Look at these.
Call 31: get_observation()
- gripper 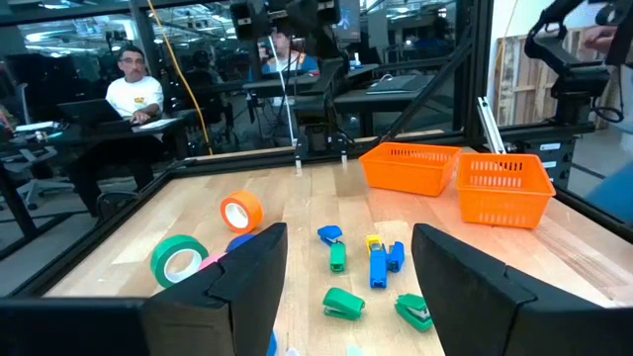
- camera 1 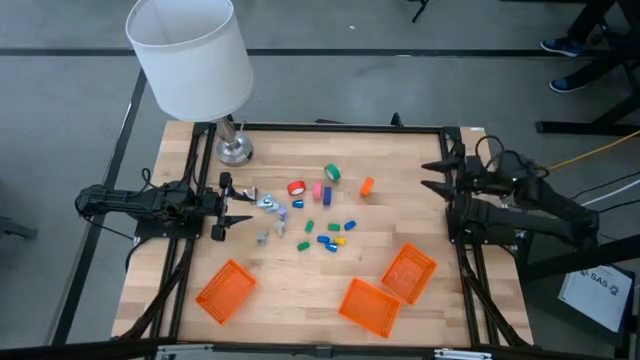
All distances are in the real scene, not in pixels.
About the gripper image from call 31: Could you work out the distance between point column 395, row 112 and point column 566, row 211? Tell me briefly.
They're about 0.91 metres apart.

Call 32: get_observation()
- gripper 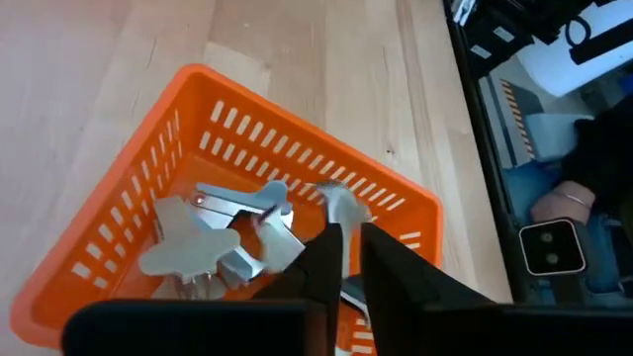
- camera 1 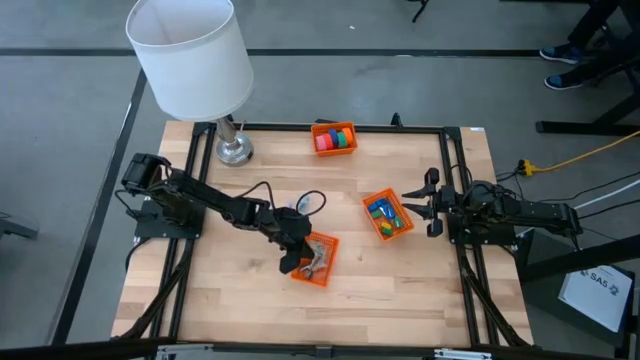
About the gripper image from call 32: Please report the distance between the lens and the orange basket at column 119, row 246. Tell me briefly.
It's 0.13 metres away.

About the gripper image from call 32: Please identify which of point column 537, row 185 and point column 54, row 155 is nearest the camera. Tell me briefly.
I'd say point column 54, row 155.

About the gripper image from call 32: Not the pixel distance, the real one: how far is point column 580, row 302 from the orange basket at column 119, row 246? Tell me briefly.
Roughly 0.33 metres.

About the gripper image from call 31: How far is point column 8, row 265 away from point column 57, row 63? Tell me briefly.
I'd say 1.90 metres.

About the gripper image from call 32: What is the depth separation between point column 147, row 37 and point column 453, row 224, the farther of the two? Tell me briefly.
Roughly 0.08 metres farther from the camera.

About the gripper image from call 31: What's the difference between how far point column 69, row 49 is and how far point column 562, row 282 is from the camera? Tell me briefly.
That's about 2.71 metres.

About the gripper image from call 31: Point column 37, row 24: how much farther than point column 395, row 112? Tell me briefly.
1.66 metres behind.

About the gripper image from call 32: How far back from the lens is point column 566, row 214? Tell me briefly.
The camera is 0.53 metres from point column 566, row 214.

